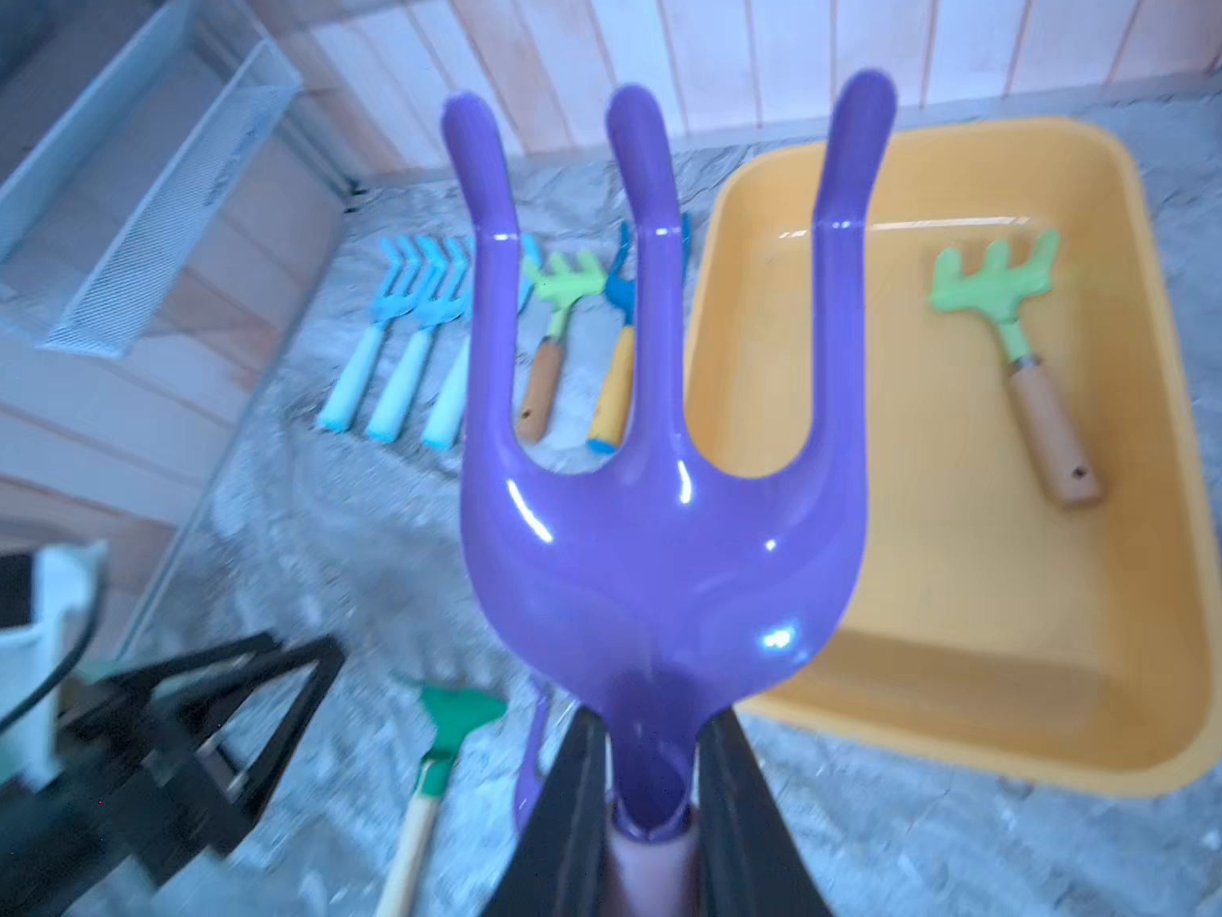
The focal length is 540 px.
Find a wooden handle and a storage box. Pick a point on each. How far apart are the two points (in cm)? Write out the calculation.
Wooden handle: pixel (1053, 434), depth ≈ 30.8 cm
Storage box: pixel (958, 579), depth ≈ 31.0 cm
Difference across the image ≈ 9.5 cm
Depth difference = 31.0 - 30.8 = 0.2 cm
Distance = √(difference across the image² + depth difference²) = √(9.5² + 0.2²) = 9.5 cm
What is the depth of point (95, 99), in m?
0.44
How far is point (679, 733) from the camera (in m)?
0.08
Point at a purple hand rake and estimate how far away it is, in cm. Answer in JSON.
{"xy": [660, 490], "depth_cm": 9.5}
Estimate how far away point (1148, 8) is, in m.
0.40
